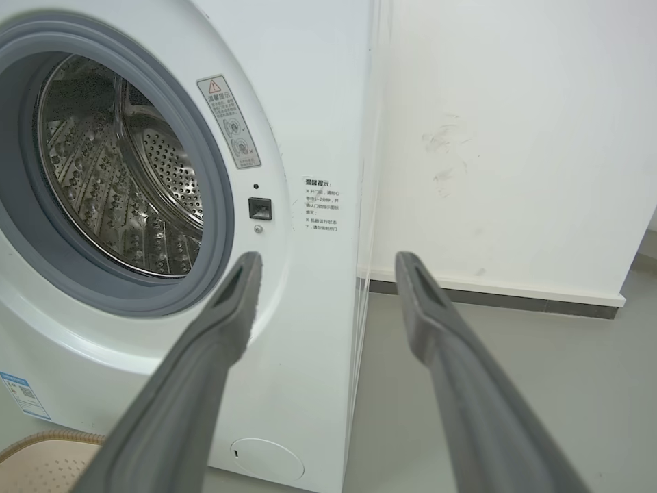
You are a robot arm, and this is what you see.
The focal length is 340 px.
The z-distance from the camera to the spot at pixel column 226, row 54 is 26.7 centimetres.
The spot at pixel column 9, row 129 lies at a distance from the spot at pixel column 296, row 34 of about 40.3 centimetres.
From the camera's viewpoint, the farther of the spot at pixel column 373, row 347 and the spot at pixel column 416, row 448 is the spot at pixel column 373, row 347.
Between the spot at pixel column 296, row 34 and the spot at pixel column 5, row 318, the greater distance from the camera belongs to the spot at pixel column 5, row 318.
